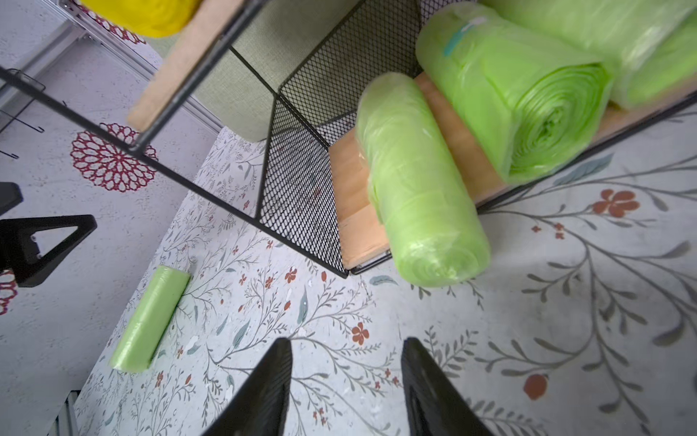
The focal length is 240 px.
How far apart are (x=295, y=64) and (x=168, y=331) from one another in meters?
0.408

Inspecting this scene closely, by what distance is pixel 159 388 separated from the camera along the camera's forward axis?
0.320 m

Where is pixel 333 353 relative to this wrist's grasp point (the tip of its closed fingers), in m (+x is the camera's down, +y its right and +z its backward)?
(0.050, -0.010, -0.092)

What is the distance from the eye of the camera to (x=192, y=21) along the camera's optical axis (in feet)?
0.261

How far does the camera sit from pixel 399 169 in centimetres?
13.7

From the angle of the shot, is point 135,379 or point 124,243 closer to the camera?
point 135,379

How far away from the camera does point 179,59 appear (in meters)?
0.086

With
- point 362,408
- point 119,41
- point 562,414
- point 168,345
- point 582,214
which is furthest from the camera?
point 119,41

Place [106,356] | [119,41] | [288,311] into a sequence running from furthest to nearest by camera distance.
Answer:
[119,41], [106,356], [288,311]

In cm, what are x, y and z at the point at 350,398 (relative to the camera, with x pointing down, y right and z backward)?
(11.6, 0.4, -16.5)

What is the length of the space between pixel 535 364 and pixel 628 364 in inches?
1.28

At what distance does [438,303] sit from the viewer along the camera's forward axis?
0.158 metres

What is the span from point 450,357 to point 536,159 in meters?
0.113

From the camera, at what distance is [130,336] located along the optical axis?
1.164ft

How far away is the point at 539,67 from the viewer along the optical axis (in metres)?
0.107

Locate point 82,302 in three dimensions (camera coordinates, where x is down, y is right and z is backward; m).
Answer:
(0.198, -0.625, -0.577)

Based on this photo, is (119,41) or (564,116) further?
(119,41)

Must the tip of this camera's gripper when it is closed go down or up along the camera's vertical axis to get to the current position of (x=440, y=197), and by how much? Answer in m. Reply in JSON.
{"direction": "up", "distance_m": 0.058}

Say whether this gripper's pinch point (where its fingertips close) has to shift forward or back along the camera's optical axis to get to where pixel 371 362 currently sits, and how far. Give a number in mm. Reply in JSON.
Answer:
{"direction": "forward", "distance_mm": 72}

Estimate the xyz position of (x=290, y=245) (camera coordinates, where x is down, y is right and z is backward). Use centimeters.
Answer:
(2.0, -3.6, -16.1)

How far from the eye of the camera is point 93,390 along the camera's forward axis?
1.522 ft

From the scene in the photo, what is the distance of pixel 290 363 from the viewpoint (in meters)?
0.087

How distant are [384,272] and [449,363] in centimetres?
6.9

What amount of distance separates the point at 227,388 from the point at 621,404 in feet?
0.930

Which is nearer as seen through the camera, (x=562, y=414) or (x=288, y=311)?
(x=562, y=414)

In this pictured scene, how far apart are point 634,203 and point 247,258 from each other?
352 mm

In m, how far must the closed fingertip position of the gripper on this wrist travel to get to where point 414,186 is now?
0.079
